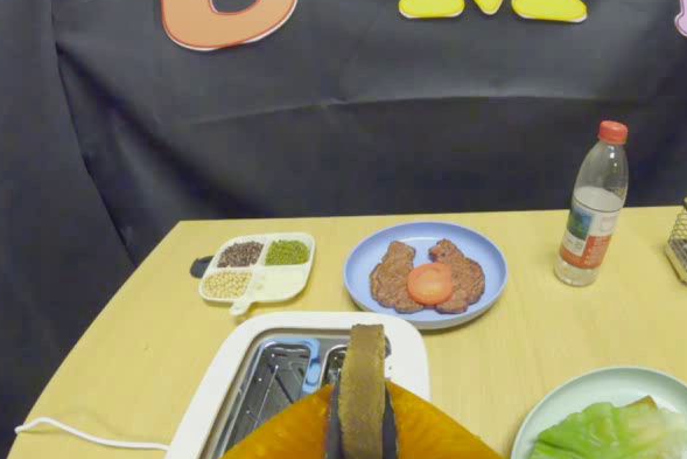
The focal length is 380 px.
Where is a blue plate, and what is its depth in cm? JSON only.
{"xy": [422, 233], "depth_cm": 55.5}
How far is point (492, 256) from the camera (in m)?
0.482
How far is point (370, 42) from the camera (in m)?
0.595
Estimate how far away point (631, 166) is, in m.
0.663
